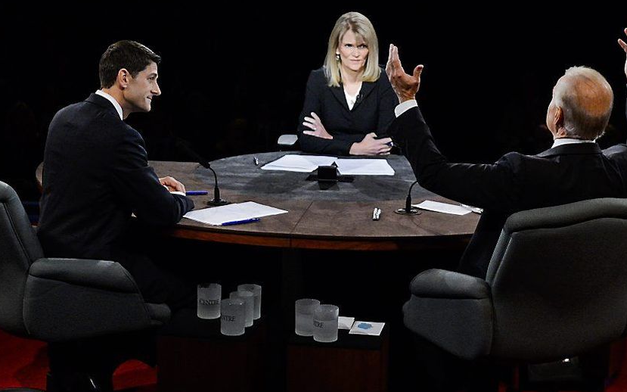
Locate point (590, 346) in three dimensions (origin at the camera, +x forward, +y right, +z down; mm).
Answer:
(4607, 807, 440)

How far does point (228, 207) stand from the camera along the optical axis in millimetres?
5540

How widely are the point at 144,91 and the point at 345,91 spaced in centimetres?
337

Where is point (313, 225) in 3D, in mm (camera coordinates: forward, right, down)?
(5090, 0, 94)

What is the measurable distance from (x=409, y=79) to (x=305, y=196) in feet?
5.09

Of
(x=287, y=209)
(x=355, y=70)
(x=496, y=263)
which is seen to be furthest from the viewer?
(x=355, y=70)

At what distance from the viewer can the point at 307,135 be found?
27.7 ft

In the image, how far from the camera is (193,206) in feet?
18.3

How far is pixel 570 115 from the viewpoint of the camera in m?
4.38

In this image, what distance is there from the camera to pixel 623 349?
6.61 metres

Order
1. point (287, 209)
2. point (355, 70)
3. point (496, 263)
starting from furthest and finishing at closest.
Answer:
point (355, 70) → point (287, 209) → point (496, 263)

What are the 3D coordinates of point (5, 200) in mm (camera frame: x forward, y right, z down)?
(4627, -900, 14)

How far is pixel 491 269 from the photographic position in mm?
4374

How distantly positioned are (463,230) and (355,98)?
3753mm

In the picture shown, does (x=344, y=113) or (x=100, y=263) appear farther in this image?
(x=344, y=113)

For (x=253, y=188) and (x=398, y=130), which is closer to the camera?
(x=398, y=130)

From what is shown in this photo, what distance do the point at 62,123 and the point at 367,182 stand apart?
1.89 m

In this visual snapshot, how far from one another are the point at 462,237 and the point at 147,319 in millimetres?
1027

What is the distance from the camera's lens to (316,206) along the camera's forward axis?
5.69 m

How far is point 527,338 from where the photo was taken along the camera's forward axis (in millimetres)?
4420

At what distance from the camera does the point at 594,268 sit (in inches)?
170

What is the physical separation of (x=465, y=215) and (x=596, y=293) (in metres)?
1.06

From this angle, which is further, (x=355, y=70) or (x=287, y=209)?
(x=355, y=70)
